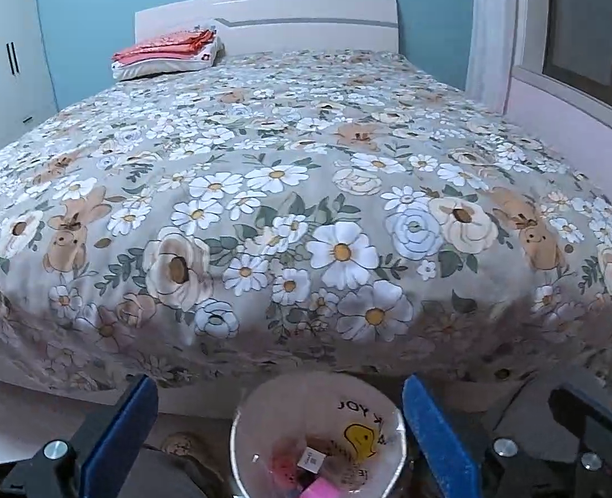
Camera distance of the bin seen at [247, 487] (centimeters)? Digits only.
35.8

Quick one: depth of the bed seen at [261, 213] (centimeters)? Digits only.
39.0

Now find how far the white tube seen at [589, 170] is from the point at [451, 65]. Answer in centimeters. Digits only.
No white tube visible.

